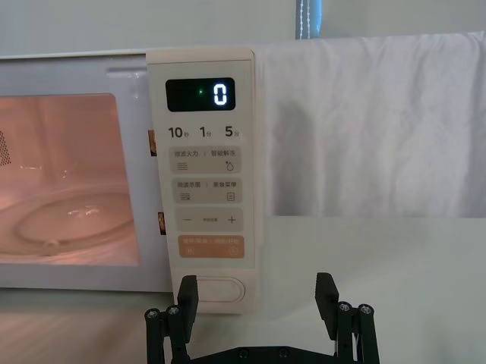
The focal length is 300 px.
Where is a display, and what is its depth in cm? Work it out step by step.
Pixel: (190, 94)
Edge pixels: (166, 95), (235, 93)
Apparent span = √((235 - 166)² + (95 - 93)²) = 69 px
Physical span ≈ 5.3 cm
Distance from the camera = focal length · physical span / apparent span = 300 · 5.3 / 69 = 23.0 cm
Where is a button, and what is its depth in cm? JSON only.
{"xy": [226, 290], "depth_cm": 28.3}
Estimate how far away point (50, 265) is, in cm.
31.7
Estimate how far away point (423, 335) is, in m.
0.276
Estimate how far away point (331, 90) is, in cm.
52.8
